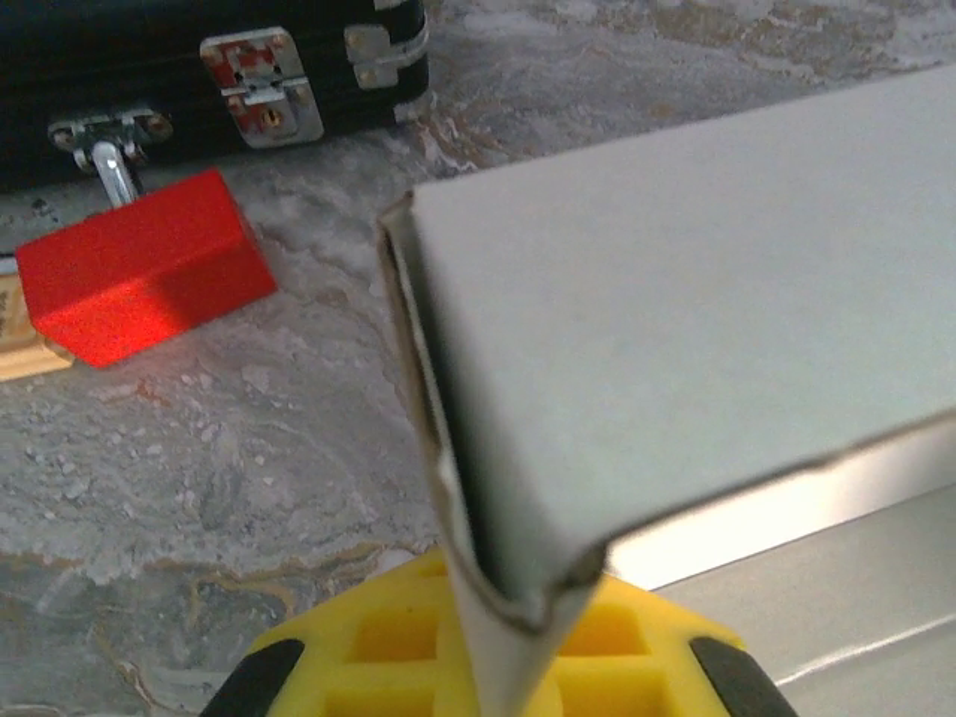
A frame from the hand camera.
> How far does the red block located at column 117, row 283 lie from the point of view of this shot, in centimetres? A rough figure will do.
16 cm
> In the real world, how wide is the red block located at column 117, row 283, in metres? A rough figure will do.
0.04 m
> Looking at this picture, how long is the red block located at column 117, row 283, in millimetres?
61 mm
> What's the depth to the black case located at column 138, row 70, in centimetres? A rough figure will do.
17 cm
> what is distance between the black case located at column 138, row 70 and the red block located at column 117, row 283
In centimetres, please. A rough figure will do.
6 cm
